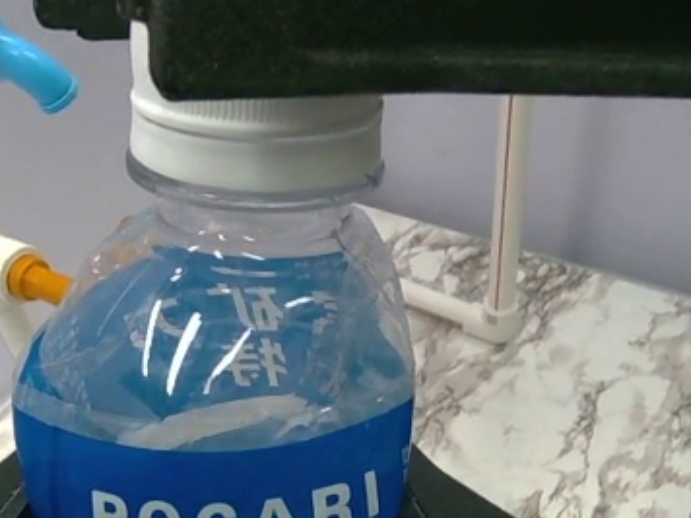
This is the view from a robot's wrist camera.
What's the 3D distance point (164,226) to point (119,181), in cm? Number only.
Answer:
78.6
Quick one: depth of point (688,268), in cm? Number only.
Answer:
86.8
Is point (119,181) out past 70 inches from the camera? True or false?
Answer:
False.
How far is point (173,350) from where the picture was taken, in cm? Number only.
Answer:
8.6
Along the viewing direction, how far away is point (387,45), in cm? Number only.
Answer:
7.8
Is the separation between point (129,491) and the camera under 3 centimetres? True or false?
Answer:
False.
